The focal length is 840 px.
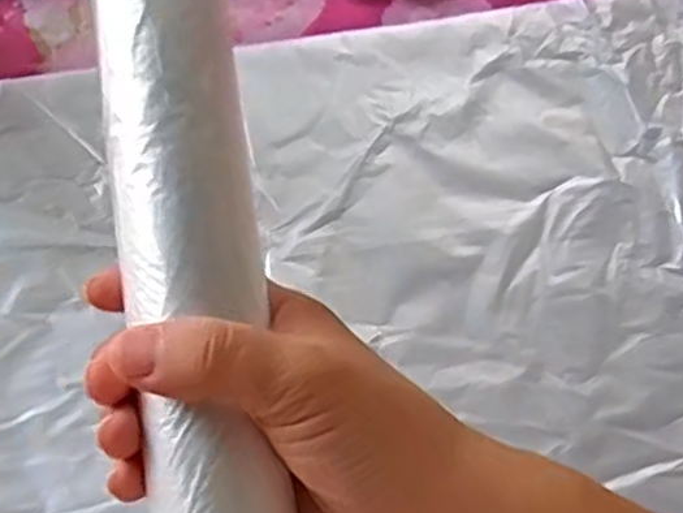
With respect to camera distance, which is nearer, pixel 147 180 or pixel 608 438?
pixel 147 180

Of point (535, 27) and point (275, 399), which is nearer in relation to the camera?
point (275, 399)

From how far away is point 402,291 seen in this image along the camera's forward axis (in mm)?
392

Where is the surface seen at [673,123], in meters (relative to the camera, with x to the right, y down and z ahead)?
(0.171, -0.069, 0.431)

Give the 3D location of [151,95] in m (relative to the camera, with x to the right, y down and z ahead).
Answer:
(-0.053, -0.045, 0.234)

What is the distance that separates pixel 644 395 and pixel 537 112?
0.15 metres

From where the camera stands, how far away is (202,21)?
9.56 inches

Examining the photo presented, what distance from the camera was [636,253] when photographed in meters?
0.41

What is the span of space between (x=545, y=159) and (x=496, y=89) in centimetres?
4.6

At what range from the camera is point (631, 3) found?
0.46 meters

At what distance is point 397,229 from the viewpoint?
400mm

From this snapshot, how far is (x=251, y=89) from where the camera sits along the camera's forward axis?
420mm

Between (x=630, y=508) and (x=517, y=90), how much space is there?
9.80 inches

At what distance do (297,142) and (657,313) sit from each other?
0.628 ft

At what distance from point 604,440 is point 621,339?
49 millimetres

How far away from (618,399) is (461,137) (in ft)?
0.48

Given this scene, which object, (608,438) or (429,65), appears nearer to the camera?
(608,438)

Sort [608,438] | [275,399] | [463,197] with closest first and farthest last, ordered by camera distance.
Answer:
[275,399] → [608,438] → [463,197]

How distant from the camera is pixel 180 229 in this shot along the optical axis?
227 mm

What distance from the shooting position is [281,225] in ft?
1.30

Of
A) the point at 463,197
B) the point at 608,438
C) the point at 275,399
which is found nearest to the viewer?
the point at 275,399

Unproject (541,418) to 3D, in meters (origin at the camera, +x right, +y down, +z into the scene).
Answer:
(0.089, 0.072, 0.372)

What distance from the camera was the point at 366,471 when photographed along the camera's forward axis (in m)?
0.22
